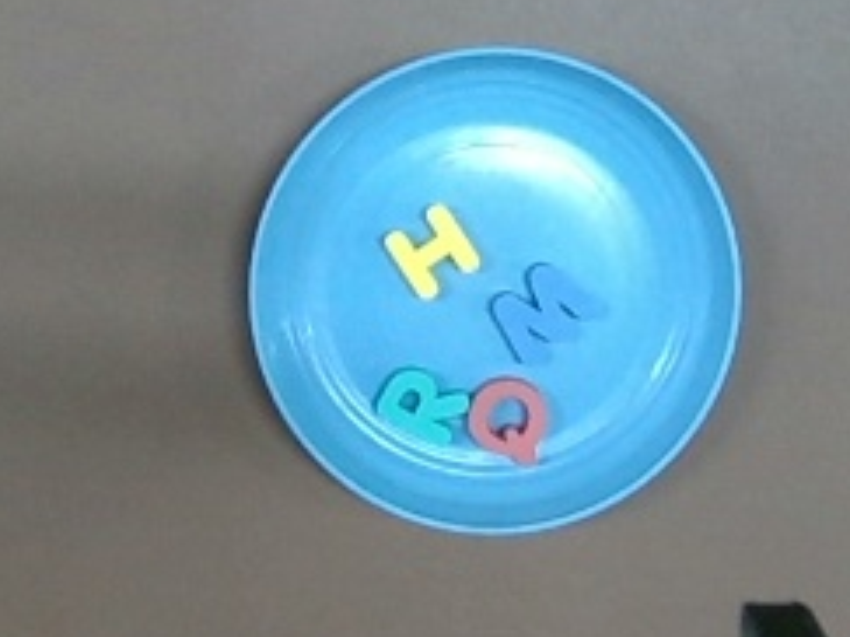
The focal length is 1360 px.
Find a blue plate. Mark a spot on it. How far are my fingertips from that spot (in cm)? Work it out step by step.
Where the fingertips would meet: at (345, 624), depth ≈ 16.4 cm
Blue plate: at (491, 274), depth ≈ 55.8 cm
Forward = object depth - fingertip depth = 55.8 - 16.4 = 39.4 cm
Right of the fingertips ≈ 3.4 cm
Down from the fingertips ≈ -0.1 cm
Distance = sqrt(forward^2 + right^2 + down^2) = sqrt(39.4^2 + 3.4^2 + (-0.1)^2) = 39.5 cm
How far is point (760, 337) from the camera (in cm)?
57.0
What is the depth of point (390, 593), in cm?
57.3
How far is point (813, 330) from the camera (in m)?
0.570
